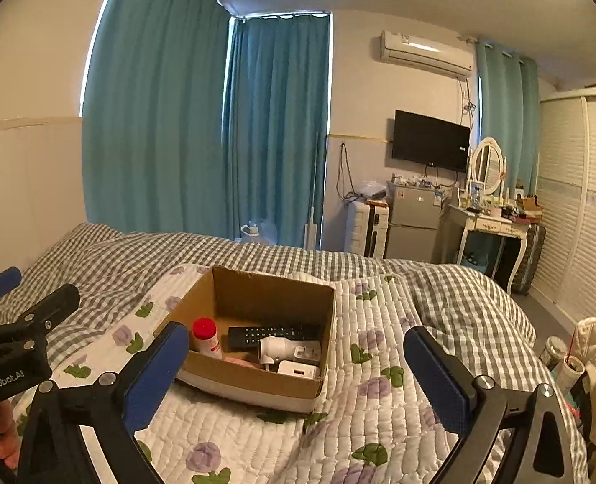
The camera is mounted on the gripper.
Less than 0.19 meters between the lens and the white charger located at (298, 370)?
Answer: Nope
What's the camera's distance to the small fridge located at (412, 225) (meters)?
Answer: Approximately 1.809 meters
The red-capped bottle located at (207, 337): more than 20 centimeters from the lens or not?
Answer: Yep
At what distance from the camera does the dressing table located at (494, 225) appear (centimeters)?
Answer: Approximately 160.7 centimeters
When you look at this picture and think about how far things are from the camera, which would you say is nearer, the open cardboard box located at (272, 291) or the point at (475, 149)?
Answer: The open cardboard box located at (272, 291)
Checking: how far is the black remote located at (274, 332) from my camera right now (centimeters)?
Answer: Approximately 41.9 centimeters
